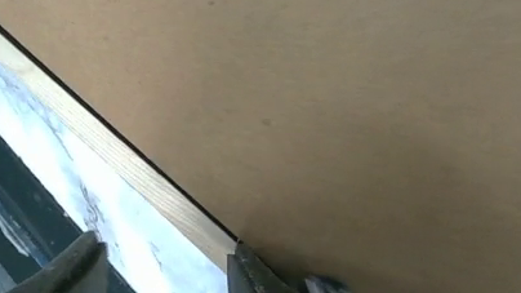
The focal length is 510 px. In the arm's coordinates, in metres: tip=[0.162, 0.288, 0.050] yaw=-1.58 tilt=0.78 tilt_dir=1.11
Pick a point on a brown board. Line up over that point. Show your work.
Brown board: pixel (350, 58)
Going straight down, the gripper lands at: (225, 213)
Offset right in the image ≈ 0.037 m
Offset up in the image ≈ 0.059 m
Image right, in the arm's axes = (cos(yaw), sin(yaw)) = (cos(-1.58), sin(-1.58)) = (-0.009, -1.000)
Image up, in the arm's axes = (-sin(yaw), cos(yaw)) = (1.000, -0.009)
Move = offset right · image right + offset up · image up = 0.037 · (-0.009, -1.000) + 0.059 · (1.000, -0.009) = (0.059, -0.038) m
Goal = tip + move = (0.162, 0.288) + (0.059, -0.038) = (0.221, 0.250) m
Distance to move = √(0.059² + (-0.038)²) = 0.070 m
Lined up before the move (within 0.02 m)? 0.070 ≥ 0.02, so no
